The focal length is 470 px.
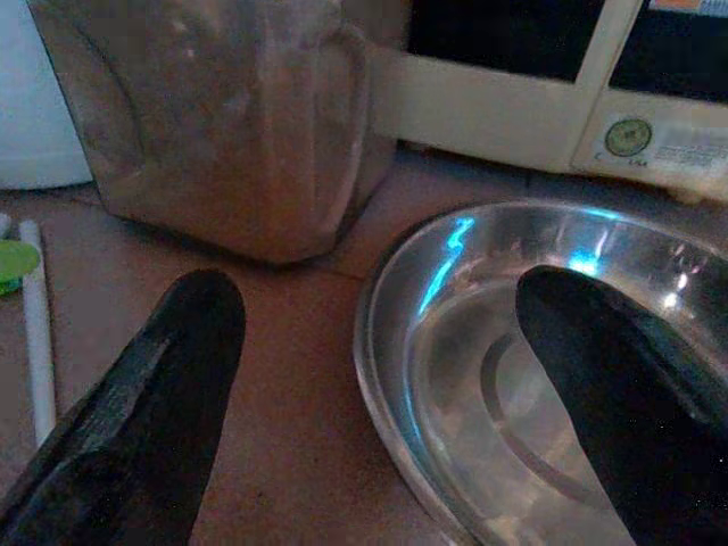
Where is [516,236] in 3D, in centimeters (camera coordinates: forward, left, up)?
(19.9, -6.7, 1.6)

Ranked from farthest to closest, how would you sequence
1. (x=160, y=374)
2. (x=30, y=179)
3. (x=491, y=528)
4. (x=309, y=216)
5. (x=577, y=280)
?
(x=30, y=179), (x=309, y=216), (x=491, y=528), (x=577, y=280), (x=160, y=374)

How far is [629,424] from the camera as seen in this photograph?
7.0 cm

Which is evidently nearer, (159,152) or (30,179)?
(159,152)

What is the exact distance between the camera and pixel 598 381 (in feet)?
0.252

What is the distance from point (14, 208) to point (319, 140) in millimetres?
168

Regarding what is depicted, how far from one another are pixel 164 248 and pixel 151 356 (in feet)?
0.504

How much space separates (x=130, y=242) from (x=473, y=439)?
0.169 m

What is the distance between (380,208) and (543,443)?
0.439ft

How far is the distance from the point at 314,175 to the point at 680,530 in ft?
0.449

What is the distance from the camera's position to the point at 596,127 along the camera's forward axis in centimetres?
21.2

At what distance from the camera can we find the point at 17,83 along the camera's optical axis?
19.4 cm

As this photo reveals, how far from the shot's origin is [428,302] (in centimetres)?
18.3

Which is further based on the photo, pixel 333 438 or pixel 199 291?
pixel 333 438

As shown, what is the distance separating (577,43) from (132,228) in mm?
217

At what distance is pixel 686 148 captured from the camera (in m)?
0.206

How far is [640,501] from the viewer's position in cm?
6.8

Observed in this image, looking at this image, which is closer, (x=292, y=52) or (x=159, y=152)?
(x=292, y=52)

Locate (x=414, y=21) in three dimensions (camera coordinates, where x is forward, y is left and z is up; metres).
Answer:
(0.211, -0.023, 0.118)

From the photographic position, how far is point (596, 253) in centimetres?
20.0

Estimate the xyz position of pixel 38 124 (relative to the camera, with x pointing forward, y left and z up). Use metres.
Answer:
(0.205, 0.149, 0.068)

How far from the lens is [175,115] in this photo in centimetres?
15.9

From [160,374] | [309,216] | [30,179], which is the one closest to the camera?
[160,374]
